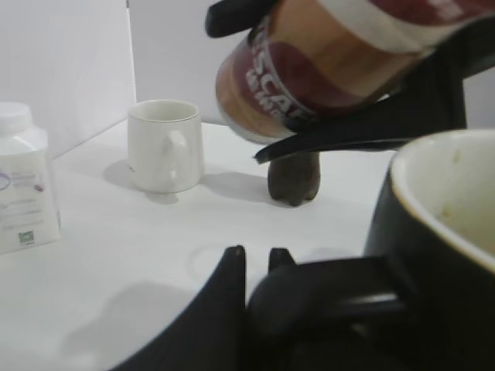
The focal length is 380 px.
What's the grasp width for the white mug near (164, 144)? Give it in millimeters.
The span of the white mug near (164, 144) from edge to edge is 84 mm.
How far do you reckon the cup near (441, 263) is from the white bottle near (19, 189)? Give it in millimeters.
The segment joining the cup near (441, 263) and the white bottle near (19, 189) has a length of 329 mm.
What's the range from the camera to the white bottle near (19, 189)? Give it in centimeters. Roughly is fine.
The range from the camera to the white bottle near (19, 189) is 31 cm.
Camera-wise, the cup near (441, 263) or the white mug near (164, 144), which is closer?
Between the cup near (441, 263) and the white mug near (164, 144), the one that comes first in depth is the cup.
